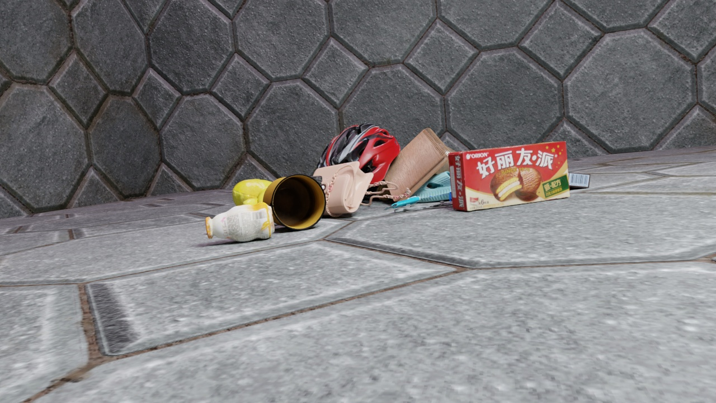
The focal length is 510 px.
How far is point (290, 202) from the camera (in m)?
0.908
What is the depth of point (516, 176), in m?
0.974
